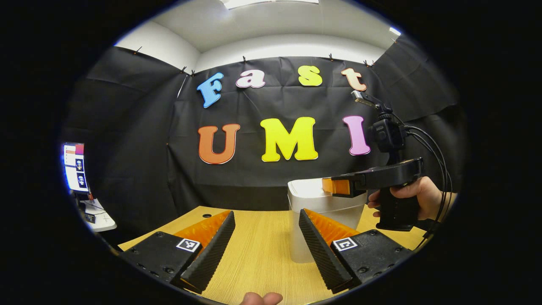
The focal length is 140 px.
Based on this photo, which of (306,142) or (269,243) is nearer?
(269,243)

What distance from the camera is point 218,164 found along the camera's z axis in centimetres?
85.1

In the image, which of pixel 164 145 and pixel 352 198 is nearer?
pixel 352 198

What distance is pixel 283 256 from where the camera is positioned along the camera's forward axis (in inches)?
13.10

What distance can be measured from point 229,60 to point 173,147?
1.051 metres

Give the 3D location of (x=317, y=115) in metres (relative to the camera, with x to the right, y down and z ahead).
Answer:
(0.335, -0.316, 0.869)

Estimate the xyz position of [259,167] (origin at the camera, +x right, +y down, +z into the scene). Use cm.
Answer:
(-6.1, 9.0, 84.0)

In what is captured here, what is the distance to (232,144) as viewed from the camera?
2.894 ft

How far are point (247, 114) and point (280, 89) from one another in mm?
329

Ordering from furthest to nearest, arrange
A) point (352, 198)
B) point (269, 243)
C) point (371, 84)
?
point (371, 84)
point (269, 243)
point (352, 198)

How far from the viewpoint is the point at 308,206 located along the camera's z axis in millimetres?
258

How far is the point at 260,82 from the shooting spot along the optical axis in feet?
3.004

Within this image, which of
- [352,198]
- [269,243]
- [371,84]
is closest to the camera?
[352,198]

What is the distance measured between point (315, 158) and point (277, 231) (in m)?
0.562

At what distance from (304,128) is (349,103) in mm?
430

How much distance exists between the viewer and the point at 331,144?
0.841 m

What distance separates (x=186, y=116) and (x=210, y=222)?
1.089 metres

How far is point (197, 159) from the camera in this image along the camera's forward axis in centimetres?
86.3

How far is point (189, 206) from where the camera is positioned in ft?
2.736

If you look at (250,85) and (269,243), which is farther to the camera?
(250,85)

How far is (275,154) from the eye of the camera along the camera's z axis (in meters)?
0.856

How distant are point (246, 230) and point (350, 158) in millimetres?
785

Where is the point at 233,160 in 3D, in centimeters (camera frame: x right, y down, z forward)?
(-23.1, 3.7, 85.5)
